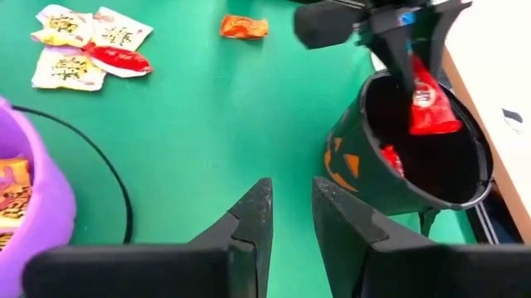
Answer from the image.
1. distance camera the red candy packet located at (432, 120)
0.233 m.
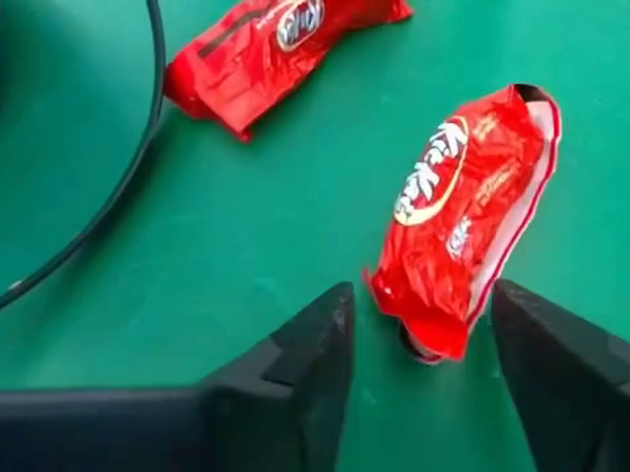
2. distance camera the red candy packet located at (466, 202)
0.109 m.
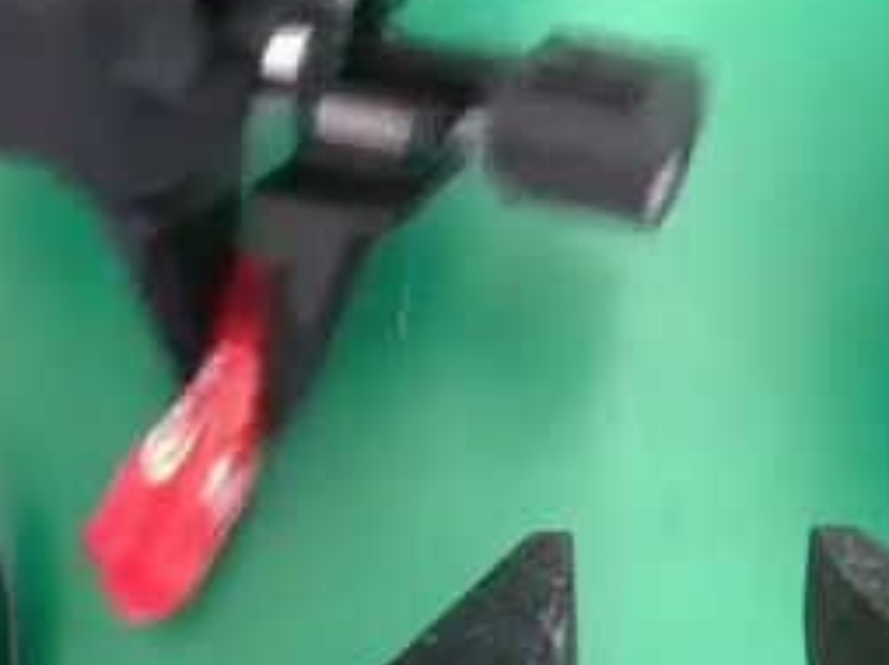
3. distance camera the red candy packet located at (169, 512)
0.248 m.
